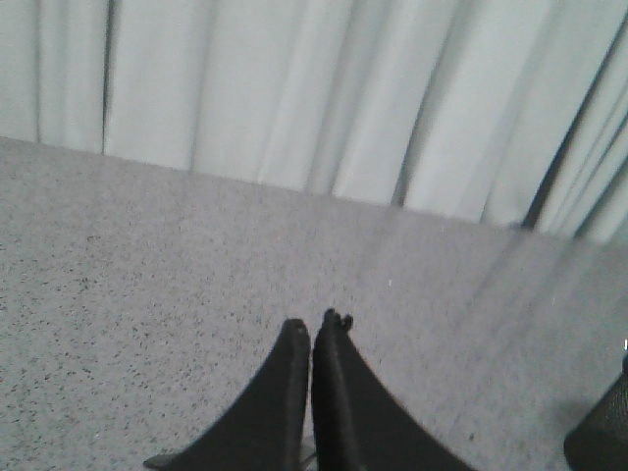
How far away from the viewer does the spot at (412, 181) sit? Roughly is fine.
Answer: 70cm
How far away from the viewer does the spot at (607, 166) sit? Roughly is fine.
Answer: 74cm
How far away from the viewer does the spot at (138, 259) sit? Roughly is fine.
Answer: 45cm
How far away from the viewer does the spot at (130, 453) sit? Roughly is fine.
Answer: 30cm
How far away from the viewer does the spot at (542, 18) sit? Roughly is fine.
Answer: 59cm
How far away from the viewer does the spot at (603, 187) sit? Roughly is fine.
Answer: 77cm
